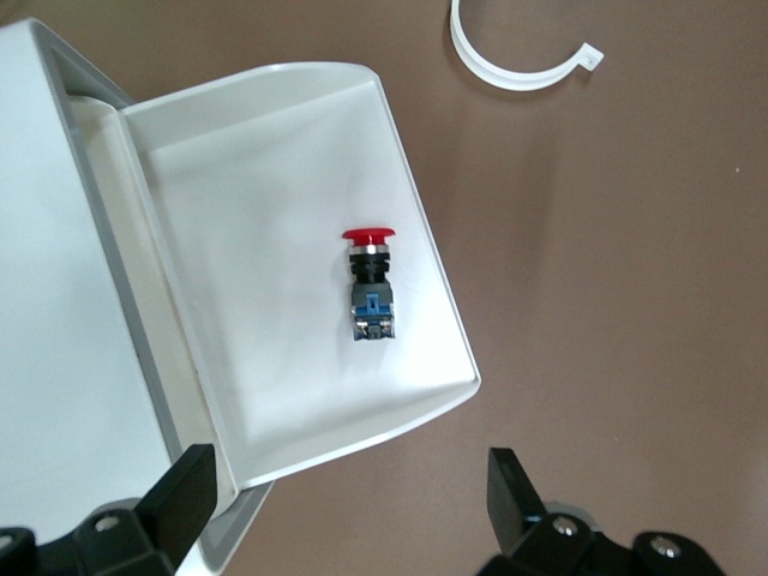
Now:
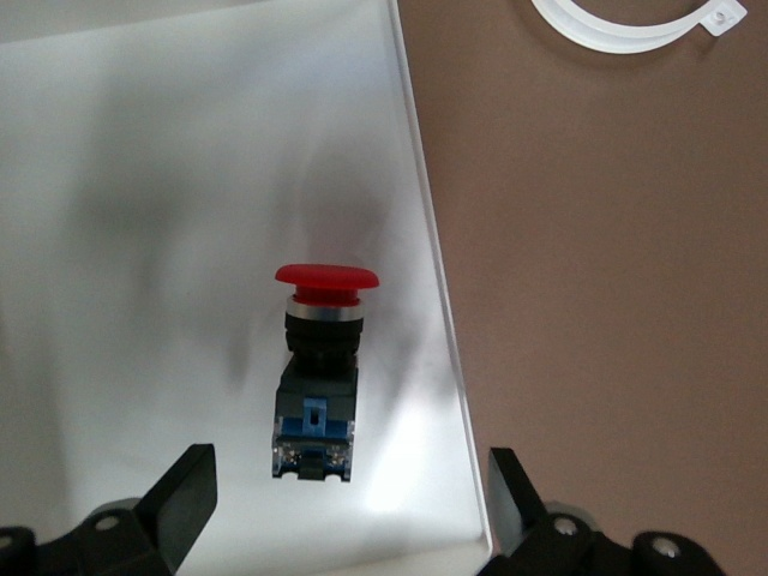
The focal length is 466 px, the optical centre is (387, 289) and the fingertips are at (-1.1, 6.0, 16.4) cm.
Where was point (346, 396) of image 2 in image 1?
[387, 290]
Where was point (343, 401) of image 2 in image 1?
[386, 293]
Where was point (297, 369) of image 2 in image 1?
[359, 281]
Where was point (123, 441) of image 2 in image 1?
[265, 332]
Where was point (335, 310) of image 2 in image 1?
[375, 247]
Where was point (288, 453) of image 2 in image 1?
[360, 327]
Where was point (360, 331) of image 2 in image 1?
[389, 259]
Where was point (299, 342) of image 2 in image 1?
[359, 267]
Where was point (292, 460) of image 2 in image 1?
[363, 331]
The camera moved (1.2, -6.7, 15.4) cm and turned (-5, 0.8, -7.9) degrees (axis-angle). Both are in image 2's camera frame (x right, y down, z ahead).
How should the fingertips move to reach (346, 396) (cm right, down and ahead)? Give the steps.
Same point in image 1: (387, 290)
Lens distortion: small
Without the rotation = (387, 290) rotated by (5, -0.8, 7.9) degrees = (383, 249)
Parallax in y = 249 − 396 = -147 px
Pixels from centre = 249 − 289 = -40 px
Depth = (focal length × move down − pixels from centre × move ahead) / parallax = (466 × (-6.7) − (-40) × 15.4) / (-147) = (-3122.2 − (-616)) / (-147) = -2506.2 / (-147) = 17.0 cm
Right of the camera = (x − centre x) × depth / focal length = (346 − 387) × 17.0 / 466 = -1.5 cm
Down from the camera = (y − centre y) × depth / focal length = (396 − 289) × 17.0 / 466 = 3.9 cm
From the fingertips = (right, down, depth) − fingertips = (-1.5, 3.9, 17.0) − (-1.1, 6.0, 16.4) = (-0.4, -2.1, 0.6) cm
Is that point where the fingertips would close? no
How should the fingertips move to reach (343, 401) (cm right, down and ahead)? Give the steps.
Same point in image 1: (386, 293)
Lens distortion: small
Without the rotation = (386, 293) rotated by (5, -0.8, 7.9) degrees = (382, 252)
Parallax in y = 252 − 401 = -149 px
Pixels from centre = 252 − 289 = -37 px
Depth = (focal length × move down − pixels from centre × move ahead) / parallax = (466 × (-6.7) − (-37) × 15.4) / (-149) = (-3122.2 − (-569.8)) / (-149) = -2552.4 / (-149) = 17.1 cm
Right of the camera = (x − centre x) × depth / focal length = (343 − 387) × 17.1 / 466 = -1.6 cm
Down from the camera = (y − centre y) × depth / focal length = (401 − 289) × 17.1 / 466 = 4.1 cm
From the fingertips = (right, down, depth) − fingertips = (-1.6, 4.1, 17.1) − (-1.1, 6.0, 16.4) = (-0.5, -1.9, 0.7) cm
Is that point where the fingertips would close? maybe
